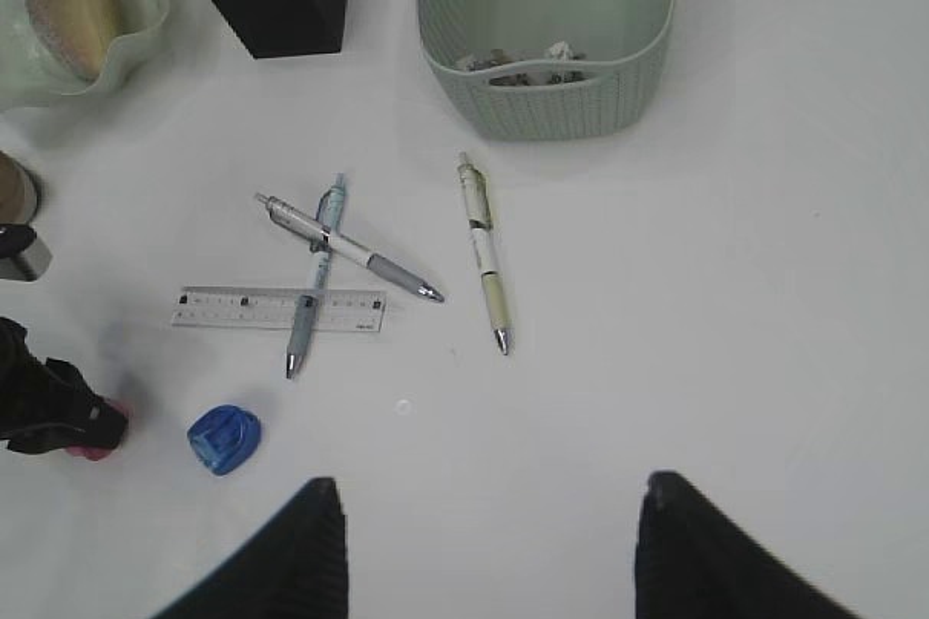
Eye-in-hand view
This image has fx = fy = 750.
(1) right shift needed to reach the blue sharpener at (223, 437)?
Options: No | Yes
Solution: No
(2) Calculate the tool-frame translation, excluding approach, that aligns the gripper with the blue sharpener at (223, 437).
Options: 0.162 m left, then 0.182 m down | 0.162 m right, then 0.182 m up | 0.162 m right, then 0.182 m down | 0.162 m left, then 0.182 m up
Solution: 0.162 m left, then 0.182 m down
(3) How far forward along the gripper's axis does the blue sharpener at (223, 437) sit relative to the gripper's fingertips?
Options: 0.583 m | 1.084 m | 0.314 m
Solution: 0.314 m
